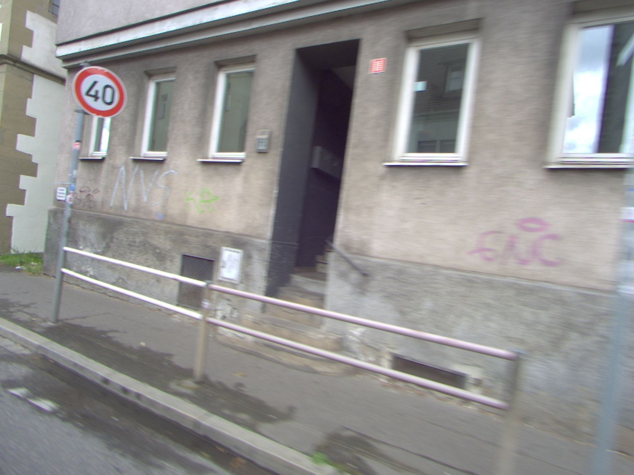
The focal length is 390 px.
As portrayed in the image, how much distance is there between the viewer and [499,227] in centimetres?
377

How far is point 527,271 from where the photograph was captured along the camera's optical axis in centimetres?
361

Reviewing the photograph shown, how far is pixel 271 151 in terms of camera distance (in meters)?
5.22

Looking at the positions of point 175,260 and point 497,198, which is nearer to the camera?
point 497,198

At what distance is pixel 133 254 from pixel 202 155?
6.59ft

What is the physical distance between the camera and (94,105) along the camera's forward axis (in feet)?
16.2

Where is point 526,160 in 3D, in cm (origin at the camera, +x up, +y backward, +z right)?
(69, -367, 195)

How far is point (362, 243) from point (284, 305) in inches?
55.6

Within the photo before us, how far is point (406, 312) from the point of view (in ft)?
13.6

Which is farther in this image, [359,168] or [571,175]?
[359,168]

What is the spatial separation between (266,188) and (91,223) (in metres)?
3.87

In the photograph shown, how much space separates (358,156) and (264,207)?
57.5 inches

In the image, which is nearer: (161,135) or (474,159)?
(474,159)

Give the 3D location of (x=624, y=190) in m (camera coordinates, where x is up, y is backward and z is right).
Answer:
(0.37, -3.29, 2.56)

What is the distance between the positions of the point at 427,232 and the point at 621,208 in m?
1.62

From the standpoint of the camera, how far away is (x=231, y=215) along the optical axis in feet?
18.0

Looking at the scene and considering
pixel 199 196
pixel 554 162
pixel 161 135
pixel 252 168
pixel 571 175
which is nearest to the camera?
pixel 571 175

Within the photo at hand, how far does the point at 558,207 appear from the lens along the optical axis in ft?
11.6

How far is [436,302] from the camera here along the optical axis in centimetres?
399

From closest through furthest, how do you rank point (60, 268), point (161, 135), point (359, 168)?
point (359, 168) → point (60, 268) → point (161, 135)

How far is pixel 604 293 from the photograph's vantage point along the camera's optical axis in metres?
3.34

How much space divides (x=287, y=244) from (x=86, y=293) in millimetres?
4033

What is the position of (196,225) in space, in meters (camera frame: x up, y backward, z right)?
(0.17, -5.81, -1.80)
